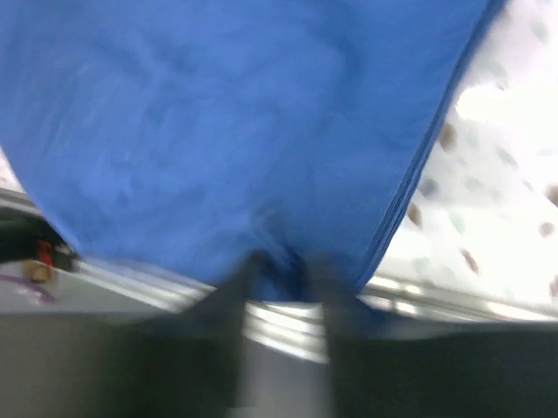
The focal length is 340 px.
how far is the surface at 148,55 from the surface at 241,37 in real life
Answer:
0.095 m
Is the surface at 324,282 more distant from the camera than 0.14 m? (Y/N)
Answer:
N
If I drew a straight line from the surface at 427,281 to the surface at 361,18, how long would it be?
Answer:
0.228 m
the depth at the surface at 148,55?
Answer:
0.318 m
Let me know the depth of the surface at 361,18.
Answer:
0.266 m
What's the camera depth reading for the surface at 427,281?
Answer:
0.306 m
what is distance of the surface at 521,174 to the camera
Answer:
0.267 m
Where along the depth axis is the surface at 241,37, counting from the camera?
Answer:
0.291 m
